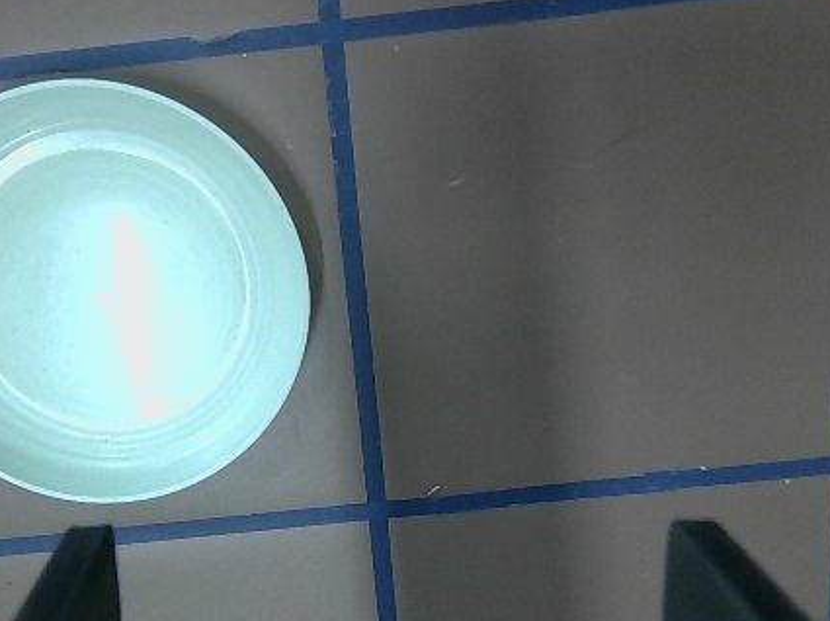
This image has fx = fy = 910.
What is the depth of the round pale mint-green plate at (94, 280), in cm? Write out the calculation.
Actual span ≈ 19.7 cm
Opposite edges: (93, 81), (93, 500)
Apparent span = 500 − 81 = 419 px
Depth = focal length × actual span ÷ apparent span = 910 × 19.7 ÷ 419 = 42.8 cm
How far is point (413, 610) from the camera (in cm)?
48.7
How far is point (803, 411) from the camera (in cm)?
45.8
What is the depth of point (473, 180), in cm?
42.9
